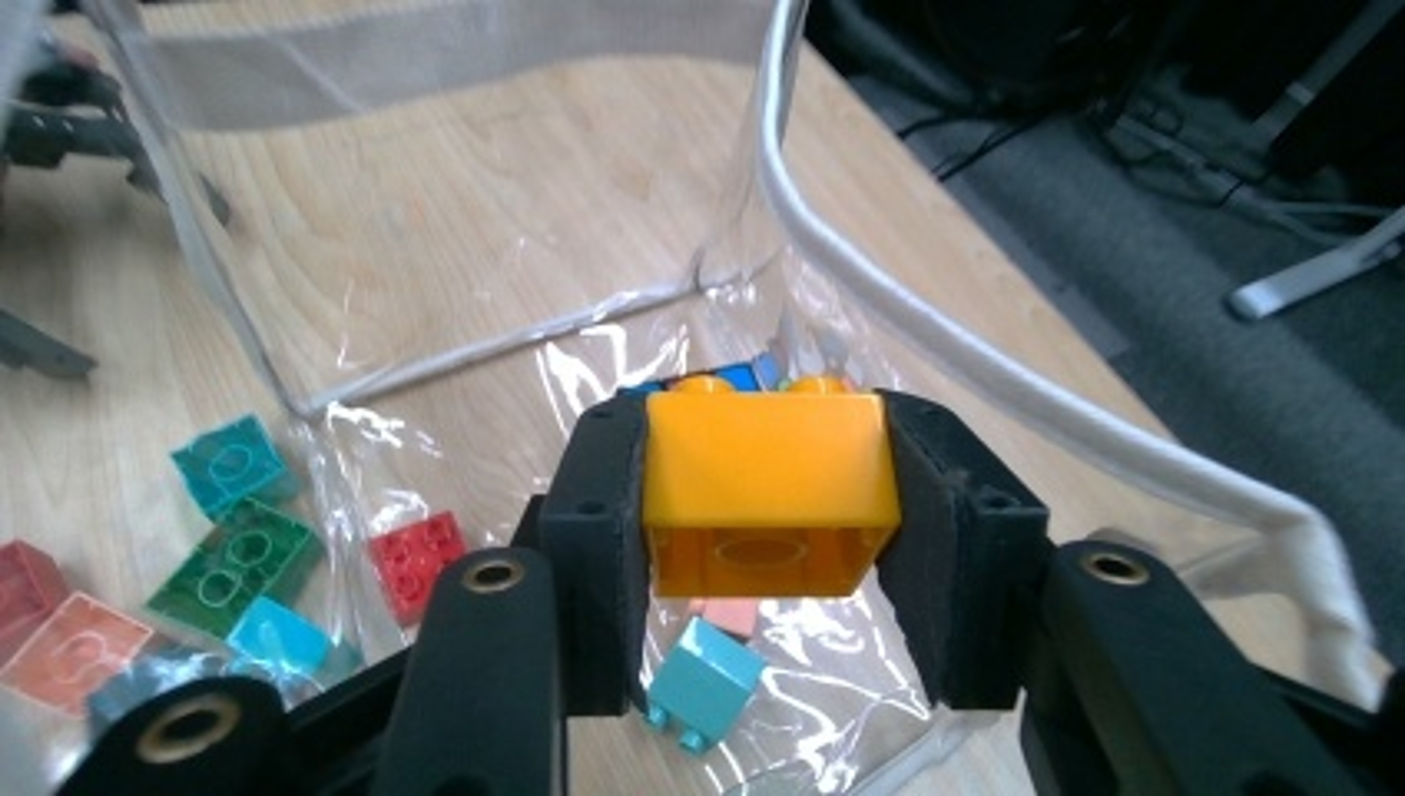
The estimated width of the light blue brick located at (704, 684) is 0.032 metres.
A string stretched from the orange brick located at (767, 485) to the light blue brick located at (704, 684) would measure 0.183 metres.
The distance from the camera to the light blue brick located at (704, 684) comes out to 0.251 metres.
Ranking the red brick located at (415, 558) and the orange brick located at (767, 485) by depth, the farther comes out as the red brick.
